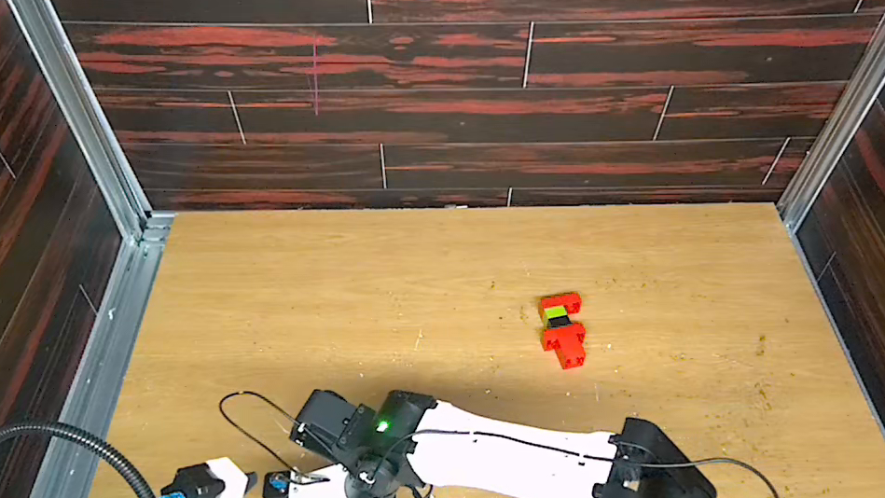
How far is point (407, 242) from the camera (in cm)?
120.2
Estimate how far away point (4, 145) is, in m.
0.891
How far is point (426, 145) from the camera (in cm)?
113.0
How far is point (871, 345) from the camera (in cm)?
103.8
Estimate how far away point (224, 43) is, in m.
0.986
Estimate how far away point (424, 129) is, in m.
1.105
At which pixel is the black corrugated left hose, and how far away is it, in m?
(100, 452), 0.477 m
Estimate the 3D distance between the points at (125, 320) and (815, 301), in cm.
113.8
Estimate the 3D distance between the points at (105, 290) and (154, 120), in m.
0.310
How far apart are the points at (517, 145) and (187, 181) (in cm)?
58.6
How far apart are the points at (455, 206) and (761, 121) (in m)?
0.524
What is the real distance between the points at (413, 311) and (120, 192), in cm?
55.0
